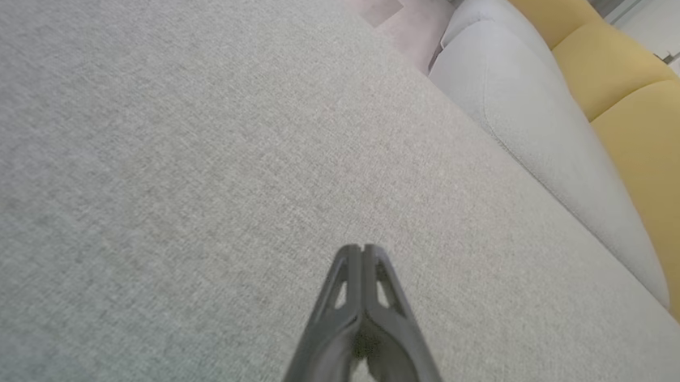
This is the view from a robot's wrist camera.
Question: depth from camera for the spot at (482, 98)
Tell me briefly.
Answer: Somewhere near 71.6 centimetres.

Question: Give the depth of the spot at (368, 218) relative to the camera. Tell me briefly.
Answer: It's roughly 19.5 centimetres from the lens.

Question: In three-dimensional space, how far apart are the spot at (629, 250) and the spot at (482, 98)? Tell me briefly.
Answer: Best guess: 37.2 centimetres.

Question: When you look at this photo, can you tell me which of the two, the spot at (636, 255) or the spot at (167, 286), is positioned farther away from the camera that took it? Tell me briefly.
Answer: The spot at (636, 255), by depth.

